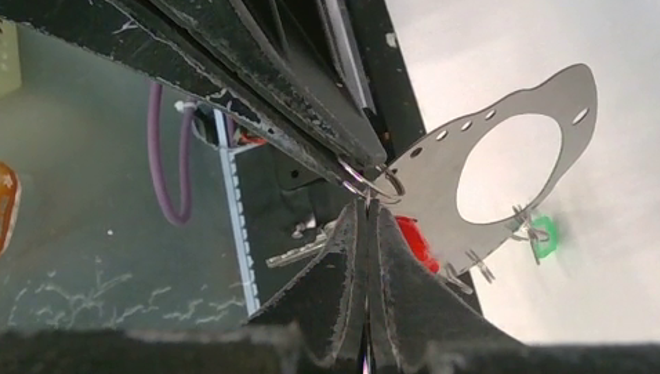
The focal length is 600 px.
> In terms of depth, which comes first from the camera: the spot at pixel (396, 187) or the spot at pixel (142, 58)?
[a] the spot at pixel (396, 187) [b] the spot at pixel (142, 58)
[b]
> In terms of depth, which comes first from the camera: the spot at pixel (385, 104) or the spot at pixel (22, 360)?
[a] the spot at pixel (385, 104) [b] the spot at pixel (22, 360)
[b]
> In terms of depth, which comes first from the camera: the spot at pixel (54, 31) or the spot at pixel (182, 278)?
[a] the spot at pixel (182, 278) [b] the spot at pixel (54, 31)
[b]
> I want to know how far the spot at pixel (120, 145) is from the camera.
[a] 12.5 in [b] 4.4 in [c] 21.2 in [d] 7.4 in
[c]
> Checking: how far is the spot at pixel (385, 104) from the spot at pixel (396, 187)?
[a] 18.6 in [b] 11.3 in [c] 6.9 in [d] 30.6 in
[b]
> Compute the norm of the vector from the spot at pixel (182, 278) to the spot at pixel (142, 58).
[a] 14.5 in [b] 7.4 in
[a]
